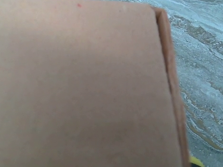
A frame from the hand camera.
Between the spot at (206, 42) and the spot at (214, 147), the one lying at greater depth is the spot at (206, 42).
The z-distance from the camera to the spot at (212, 164) is 4.9 inches.
Depth-wise, of the spot at (201, 102) and the spot at (214, 41), the nearer is the spot at (201, 102).
Judging by eye, the spot at (167, 0) is 9.6 inches from the camera.
The camera is separated from the spot at (191, 111) by 5.8 inches.
